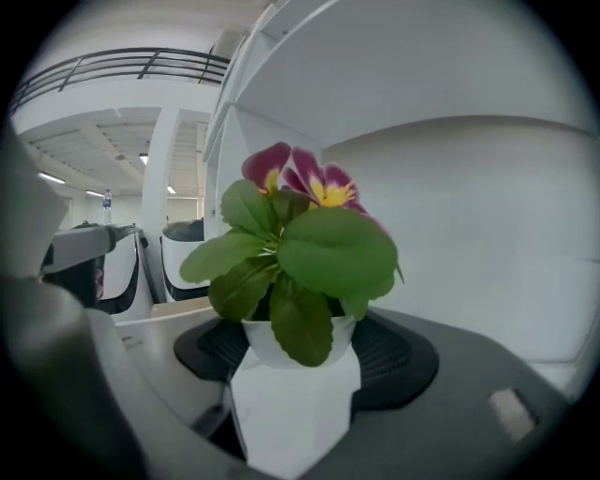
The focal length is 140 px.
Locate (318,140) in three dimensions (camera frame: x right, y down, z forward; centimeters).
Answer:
(3.9, -22.9, 30.0)

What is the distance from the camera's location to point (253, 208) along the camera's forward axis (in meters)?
0.064

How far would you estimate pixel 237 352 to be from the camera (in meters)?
0.064

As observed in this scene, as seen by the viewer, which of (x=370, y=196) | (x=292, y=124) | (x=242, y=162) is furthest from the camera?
(x=370, y=196)

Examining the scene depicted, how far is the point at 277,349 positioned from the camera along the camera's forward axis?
6.3cm

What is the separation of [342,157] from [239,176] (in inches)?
10.82

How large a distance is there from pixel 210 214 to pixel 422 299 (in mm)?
601

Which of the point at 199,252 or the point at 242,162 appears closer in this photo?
the point at 199,252

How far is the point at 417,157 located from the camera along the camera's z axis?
21.3 cm

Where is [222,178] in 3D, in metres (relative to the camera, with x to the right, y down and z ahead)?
(-0.118, -0.086, 0.188)

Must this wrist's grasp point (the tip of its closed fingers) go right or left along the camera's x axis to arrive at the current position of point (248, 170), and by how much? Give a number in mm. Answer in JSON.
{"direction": "left", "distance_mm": 21}

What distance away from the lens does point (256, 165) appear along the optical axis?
0.068 m

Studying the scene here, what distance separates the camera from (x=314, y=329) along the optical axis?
5.5cm

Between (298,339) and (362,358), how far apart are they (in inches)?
1.84

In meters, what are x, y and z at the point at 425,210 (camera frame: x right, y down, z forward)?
(0.235, -0.049, 0.219)

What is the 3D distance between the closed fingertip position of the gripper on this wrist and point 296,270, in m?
0.067

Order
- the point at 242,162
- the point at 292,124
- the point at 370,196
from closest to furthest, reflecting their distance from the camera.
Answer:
the point at 242,162 → the point at 292,124 → the point at 370,196

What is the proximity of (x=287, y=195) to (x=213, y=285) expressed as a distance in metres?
0.058

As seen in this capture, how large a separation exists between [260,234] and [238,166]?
194 millimetres

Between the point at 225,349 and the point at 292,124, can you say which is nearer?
the point at 225,349

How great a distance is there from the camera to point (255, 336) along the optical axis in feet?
0.208

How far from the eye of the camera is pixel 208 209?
0.396 metres

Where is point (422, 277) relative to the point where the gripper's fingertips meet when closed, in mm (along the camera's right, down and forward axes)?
(250, 32, 123)

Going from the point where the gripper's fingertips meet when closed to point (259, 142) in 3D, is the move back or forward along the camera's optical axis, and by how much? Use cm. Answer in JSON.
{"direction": "forward", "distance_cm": 11.2}

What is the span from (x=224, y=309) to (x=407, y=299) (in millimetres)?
347

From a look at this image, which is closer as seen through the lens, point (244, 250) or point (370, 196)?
point (244, 250)

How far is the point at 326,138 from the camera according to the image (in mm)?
291
